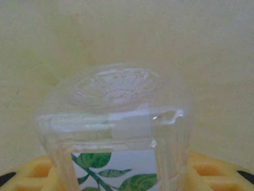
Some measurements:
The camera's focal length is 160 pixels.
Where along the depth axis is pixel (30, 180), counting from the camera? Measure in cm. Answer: Somewhere near 5.7 cm.
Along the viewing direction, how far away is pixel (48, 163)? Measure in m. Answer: That's 0.070 m.
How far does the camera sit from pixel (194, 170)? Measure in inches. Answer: Its depth is about 2.5 in.
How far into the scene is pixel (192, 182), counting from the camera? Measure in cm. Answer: 5.5 cm, roughly.
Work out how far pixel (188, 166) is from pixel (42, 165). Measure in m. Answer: My estimate is 0.064 m.
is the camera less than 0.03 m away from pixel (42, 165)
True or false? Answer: false
